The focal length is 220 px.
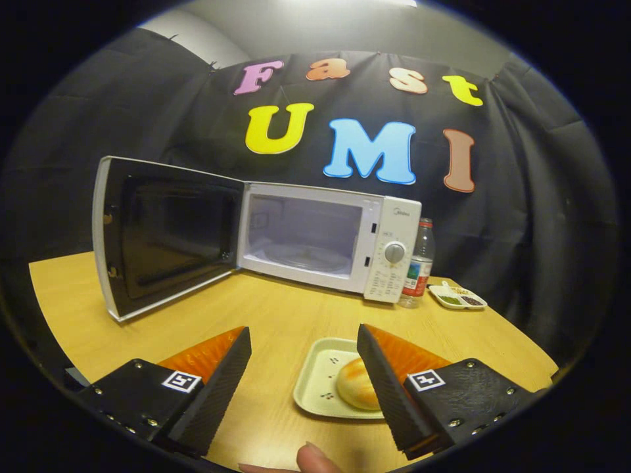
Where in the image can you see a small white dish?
(457, 297)

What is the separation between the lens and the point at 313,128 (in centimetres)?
77.6

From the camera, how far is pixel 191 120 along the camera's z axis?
87.1cm

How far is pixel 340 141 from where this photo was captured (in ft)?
2.478

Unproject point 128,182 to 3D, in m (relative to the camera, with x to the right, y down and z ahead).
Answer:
(-0.248, -0.088, 0.197)

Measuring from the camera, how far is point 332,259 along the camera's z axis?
1.625 ft

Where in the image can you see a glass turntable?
(300, 255)

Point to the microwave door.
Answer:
[162,233]

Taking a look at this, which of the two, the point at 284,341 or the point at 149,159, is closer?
the point at 284,341

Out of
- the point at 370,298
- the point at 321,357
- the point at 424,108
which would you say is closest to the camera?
the point at 321,357

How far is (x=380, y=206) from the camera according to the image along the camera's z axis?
0.400 metres

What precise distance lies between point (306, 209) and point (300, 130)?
20.40 inches

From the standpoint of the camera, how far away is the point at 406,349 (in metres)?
0.099

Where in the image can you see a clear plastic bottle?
[420, 266]

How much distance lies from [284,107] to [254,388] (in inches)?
41.71

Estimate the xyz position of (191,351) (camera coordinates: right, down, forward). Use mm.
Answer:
(-69, 73, 89)

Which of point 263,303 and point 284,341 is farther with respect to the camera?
point 263,303

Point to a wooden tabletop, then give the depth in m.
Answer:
(274, 315), 0.332 m

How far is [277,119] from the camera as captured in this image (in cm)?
80.5

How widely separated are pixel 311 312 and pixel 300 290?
10.1 cm

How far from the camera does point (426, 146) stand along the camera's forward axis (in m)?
0.678

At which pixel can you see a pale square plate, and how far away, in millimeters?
[320,381], 181 millimeters

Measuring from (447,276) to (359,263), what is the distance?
0.534 m
